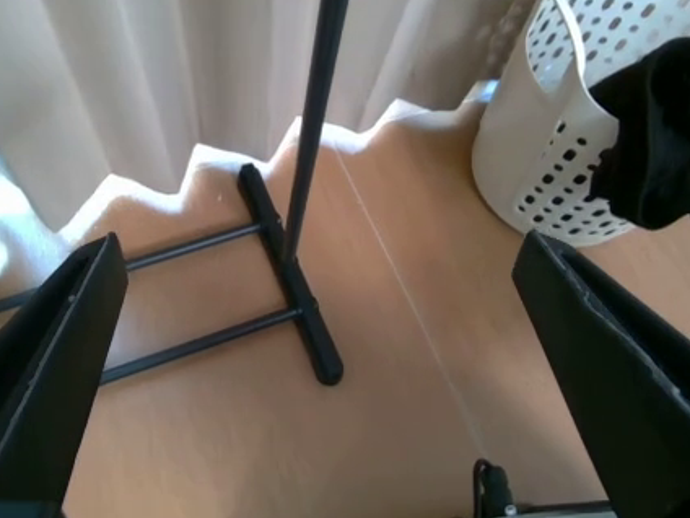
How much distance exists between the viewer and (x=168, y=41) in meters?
0.654

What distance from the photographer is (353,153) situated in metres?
1.017

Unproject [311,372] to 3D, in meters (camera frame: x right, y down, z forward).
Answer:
(-0.053, 0.173, 0.817)

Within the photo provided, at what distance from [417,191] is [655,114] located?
415 millimetres

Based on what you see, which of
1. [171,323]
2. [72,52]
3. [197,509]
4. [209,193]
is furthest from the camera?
[209,193]

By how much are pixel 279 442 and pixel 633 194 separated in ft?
1.828

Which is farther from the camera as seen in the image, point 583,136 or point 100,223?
point 100,223

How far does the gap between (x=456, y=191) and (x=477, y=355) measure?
0.312 metres

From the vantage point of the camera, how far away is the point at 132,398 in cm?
74.9

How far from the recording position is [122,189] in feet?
2.915

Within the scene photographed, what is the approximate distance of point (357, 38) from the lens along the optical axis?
81.2 cm

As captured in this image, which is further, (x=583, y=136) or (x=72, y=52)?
(x=583, y=136)

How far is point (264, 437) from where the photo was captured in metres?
0.762

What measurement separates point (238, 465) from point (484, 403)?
38.6cm

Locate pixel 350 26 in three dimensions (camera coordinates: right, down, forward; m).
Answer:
(0.006, -0.341, 0.796)

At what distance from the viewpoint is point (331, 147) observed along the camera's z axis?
1.011 m

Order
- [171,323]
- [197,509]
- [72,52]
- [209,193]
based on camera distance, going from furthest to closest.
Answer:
[209,193] > [171,323] > [197,509] > [72,52]

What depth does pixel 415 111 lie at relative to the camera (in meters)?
1.068

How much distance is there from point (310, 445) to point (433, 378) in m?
0.221

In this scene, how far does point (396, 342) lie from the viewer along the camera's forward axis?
86.4 cm

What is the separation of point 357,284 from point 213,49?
0.422 m

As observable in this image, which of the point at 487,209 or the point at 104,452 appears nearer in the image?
the point at 104,452

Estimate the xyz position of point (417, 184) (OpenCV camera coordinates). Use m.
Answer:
(0.130, -0.137, 1.010)
